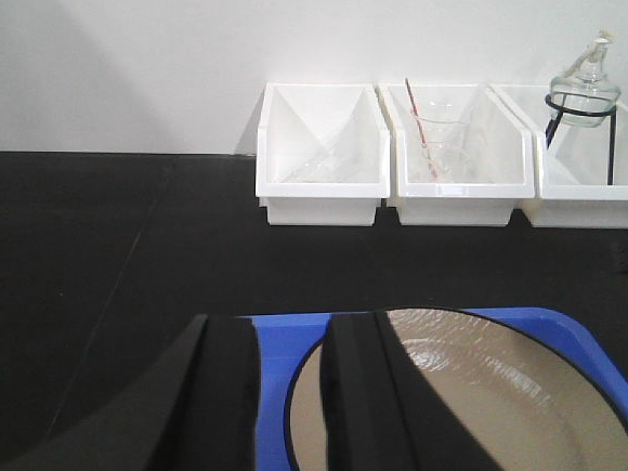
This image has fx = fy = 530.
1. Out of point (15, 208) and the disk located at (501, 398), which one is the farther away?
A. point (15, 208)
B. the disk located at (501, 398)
A
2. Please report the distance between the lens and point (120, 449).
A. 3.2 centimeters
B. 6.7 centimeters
B
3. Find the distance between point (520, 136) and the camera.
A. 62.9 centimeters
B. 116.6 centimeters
A
